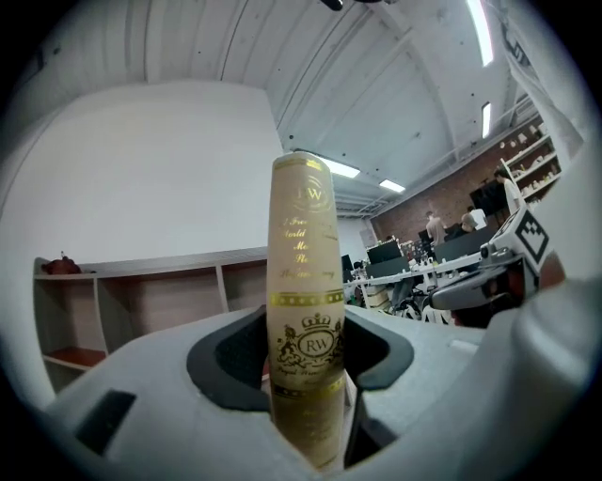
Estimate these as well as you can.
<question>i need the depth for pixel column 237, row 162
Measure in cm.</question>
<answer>It's about 55.6 cm away.</answer>
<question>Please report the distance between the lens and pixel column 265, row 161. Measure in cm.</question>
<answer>Somewhere near 64.1 cm.</answer>
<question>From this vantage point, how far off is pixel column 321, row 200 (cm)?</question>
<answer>The depth is 9.1 cm.</answer>
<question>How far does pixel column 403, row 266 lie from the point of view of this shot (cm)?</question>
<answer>Close to 188.1 cm.</answer>
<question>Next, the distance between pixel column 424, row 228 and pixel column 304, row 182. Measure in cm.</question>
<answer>Roughly 507.4 cm.</answer>
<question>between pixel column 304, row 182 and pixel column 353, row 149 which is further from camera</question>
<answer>Pixel column 353, row 149 is further.</answer>
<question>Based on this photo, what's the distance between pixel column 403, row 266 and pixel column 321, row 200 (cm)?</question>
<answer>243.0 cm or so.</answer>
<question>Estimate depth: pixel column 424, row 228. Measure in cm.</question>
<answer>I'd estimate 350.7 cm.</answer>
